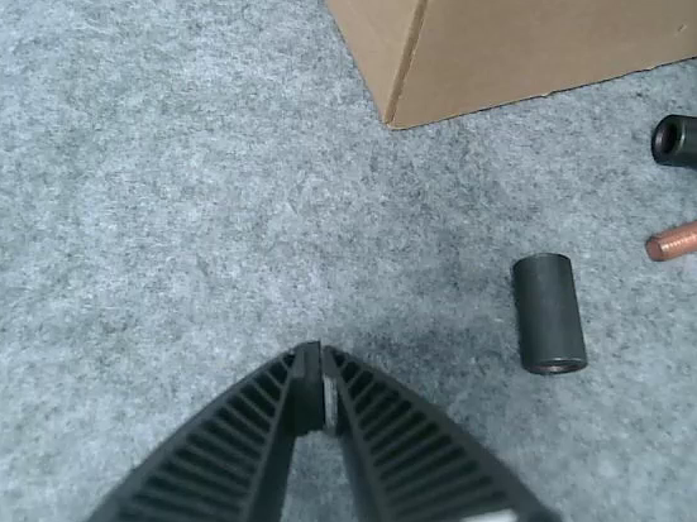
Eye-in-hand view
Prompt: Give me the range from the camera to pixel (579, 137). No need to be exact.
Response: about 22 cm

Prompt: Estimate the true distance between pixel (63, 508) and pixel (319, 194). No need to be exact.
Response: about 12 cm

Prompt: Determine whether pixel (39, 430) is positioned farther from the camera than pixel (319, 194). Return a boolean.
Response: false

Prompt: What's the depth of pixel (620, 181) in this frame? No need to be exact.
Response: about 21 cm

